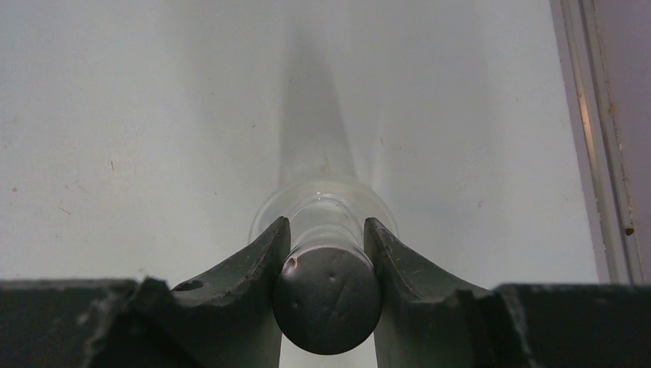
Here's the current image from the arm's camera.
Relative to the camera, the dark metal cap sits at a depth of 0.094 m.
